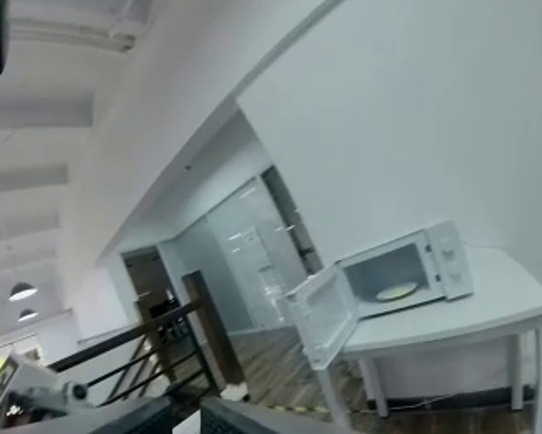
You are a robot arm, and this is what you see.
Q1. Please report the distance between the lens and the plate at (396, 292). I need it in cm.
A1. 95.6 centimeters.

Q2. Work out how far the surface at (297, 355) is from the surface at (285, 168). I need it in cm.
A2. 227.2 centimeters.

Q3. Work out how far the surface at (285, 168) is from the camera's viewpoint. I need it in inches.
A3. 60.8 inches.

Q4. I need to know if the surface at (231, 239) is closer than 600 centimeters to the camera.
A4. Yes.

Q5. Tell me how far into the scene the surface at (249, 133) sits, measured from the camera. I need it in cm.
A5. 377.2 centimeters.

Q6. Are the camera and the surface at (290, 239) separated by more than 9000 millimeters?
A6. No.

